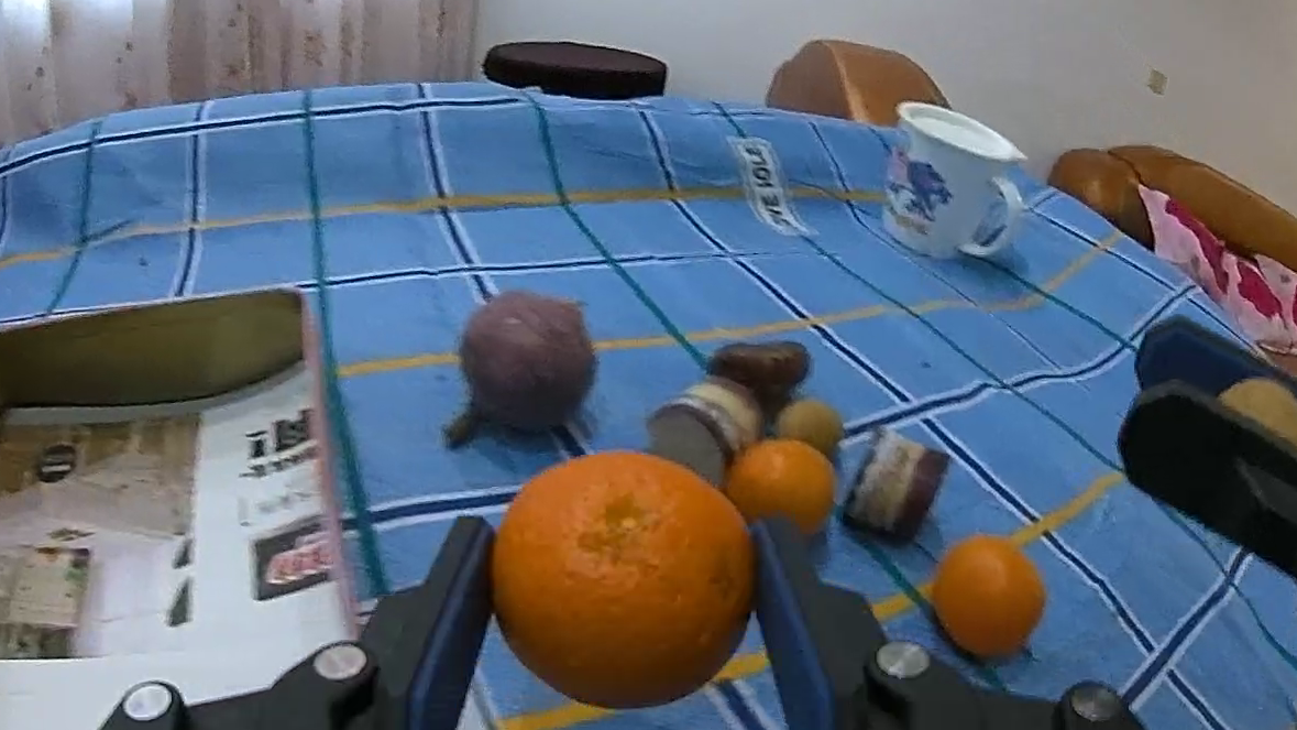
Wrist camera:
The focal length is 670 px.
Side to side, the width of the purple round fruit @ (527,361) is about 1.8 inches.
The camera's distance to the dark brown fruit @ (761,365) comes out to 10.2 inches.
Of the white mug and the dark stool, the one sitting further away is the dark stool.
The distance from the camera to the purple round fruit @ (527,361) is 8.6 inches.
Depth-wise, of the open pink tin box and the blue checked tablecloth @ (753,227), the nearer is the open pink tin box.
